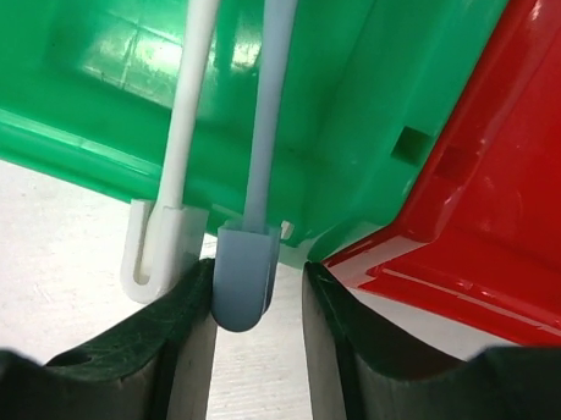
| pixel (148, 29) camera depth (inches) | 6.1 |
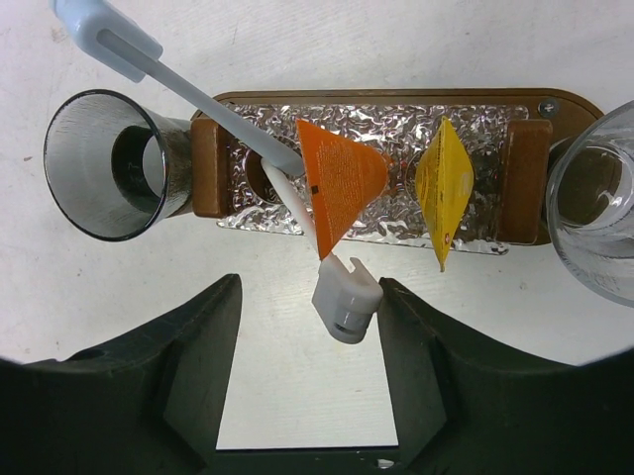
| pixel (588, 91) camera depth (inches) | 10.0 |
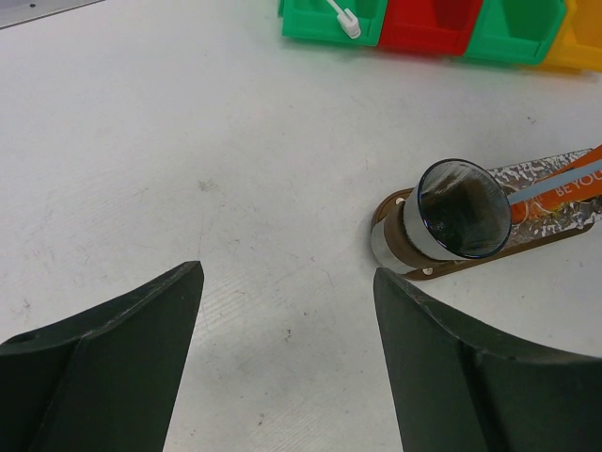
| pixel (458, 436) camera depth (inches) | 2.9 |
